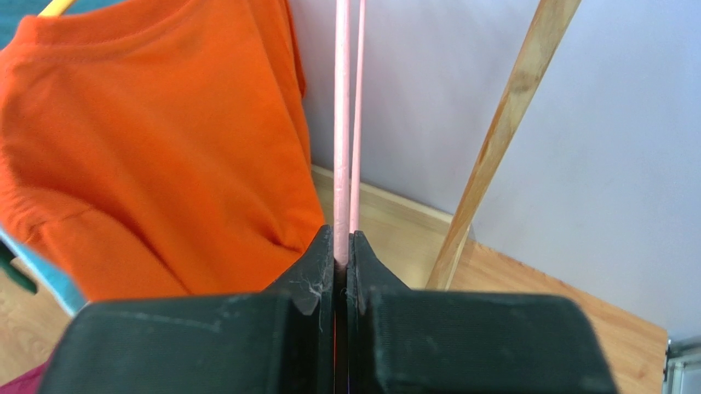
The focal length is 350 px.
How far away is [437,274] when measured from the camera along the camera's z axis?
1.613ft

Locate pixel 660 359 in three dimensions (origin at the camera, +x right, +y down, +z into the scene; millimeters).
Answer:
(473, 246, 527)

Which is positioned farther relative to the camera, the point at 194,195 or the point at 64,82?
the point at 194,195

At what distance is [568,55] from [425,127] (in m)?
0.20

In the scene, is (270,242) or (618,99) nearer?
(618,99)

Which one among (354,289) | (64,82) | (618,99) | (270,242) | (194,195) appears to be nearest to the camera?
(354,289)

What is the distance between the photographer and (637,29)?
0.965 ft

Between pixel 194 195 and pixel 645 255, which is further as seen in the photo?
pixel 645 255

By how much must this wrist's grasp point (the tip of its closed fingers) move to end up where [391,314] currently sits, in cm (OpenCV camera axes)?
(0.5, -0.6, -11.6)

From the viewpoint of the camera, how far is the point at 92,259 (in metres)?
0.23

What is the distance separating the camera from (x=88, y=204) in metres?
0.23

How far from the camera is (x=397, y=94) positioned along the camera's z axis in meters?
0.49

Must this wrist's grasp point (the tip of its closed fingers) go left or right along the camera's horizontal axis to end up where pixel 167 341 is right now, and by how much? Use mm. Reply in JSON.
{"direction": "left", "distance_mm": 16}

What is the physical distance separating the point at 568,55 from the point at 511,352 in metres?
0.39

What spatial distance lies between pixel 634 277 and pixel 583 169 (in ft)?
0.70

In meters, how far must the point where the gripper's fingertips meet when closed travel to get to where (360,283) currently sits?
0.06

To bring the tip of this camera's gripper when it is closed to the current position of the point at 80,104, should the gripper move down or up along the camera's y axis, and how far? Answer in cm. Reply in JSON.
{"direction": "up", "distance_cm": 7.8}

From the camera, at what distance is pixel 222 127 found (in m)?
0.34

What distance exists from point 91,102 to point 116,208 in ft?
0.25

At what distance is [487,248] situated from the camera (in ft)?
2.09

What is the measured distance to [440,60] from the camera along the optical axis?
41.6 cm

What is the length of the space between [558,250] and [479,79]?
31.5 centimetres

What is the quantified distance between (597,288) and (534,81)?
51.6 centimetres

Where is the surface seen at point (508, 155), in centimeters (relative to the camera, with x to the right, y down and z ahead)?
(21.4, -5.3, 46.3)

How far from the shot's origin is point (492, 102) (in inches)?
16.58

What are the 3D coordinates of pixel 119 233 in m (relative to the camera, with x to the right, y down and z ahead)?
(-0.159, 0.027, 0.246)

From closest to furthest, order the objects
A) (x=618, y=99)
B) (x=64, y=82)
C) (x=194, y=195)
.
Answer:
(x=64, y=82) < (x=194, y=195) < (x=618, y=99)
